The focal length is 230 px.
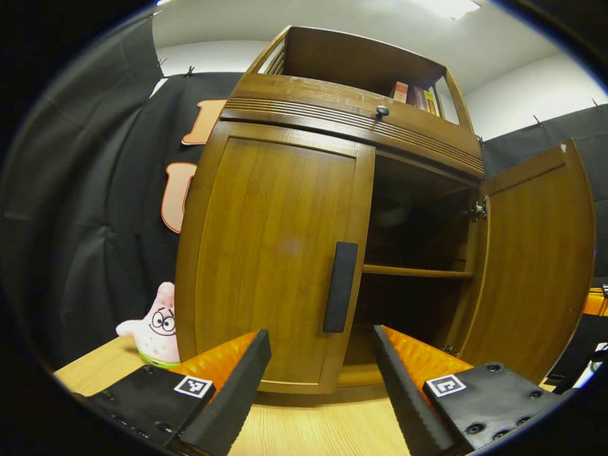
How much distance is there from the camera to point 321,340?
0.309 meters

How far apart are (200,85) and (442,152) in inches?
45.31

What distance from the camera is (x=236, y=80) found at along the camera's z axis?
852 millimetres

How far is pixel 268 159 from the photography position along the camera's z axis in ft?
1.055

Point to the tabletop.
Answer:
[323, 428]

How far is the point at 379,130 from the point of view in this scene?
0.346 metres

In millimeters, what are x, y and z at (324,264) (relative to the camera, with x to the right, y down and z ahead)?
(29, 61, 319)

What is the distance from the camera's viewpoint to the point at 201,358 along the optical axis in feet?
0.312

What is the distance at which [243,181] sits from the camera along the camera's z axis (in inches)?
12.35

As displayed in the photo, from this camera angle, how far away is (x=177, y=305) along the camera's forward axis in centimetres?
28.2

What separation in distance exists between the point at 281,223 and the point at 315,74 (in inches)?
31.06

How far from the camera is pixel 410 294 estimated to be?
60.8cm

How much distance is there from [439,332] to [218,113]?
46.64 inches

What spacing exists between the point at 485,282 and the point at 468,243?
4.53 inches

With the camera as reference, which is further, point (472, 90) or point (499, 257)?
point (472, 90)

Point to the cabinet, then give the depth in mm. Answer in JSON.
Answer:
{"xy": [323, 110], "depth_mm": 339}

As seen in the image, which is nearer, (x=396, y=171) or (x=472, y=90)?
(x=396, y=171)

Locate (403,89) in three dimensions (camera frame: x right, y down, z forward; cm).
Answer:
(31.4, -52.4, 53.6)

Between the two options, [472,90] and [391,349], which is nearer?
[391,349]
